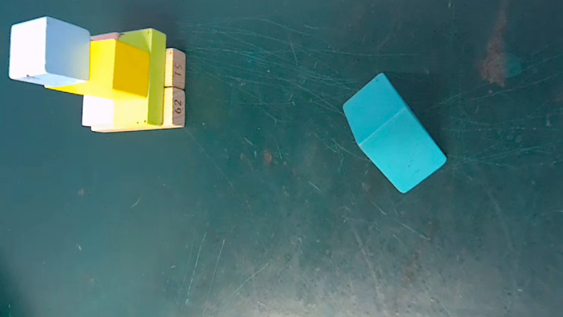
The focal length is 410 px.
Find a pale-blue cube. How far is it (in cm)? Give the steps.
Pixel: (393, 138)
Edge pixels: (358, 91), (423, 179)
Size in pixels = sqrt((423 - 358)**2 + (179 - 91)**2) = 109 px
Real size ~ 5.7 cm
Distance = focal length * real size / size in pixels = 410 * 5.7 / 109 = 21.4 cm
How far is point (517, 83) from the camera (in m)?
0.20
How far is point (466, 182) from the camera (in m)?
0.21
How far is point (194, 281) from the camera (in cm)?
27.2
